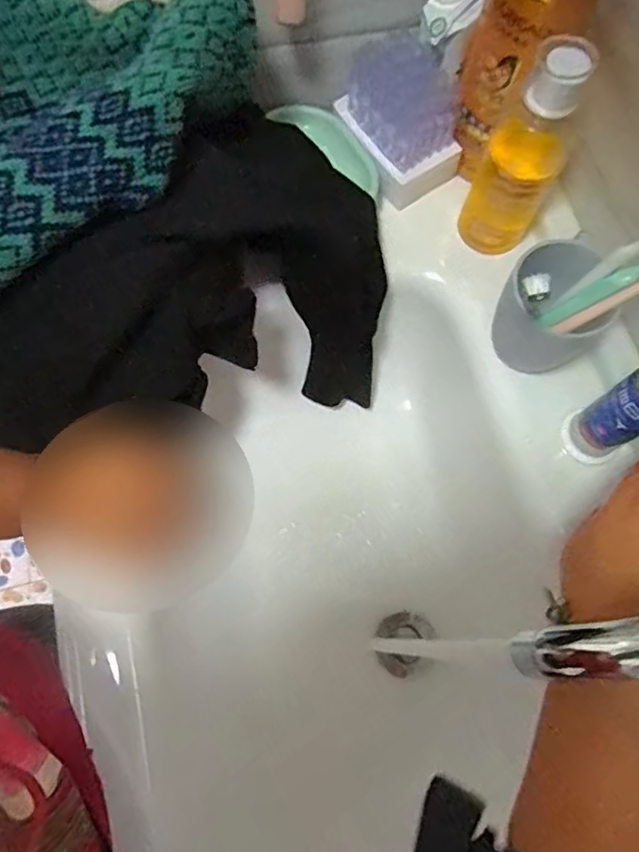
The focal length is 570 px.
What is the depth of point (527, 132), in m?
0.425
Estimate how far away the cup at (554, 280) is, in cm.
45.7
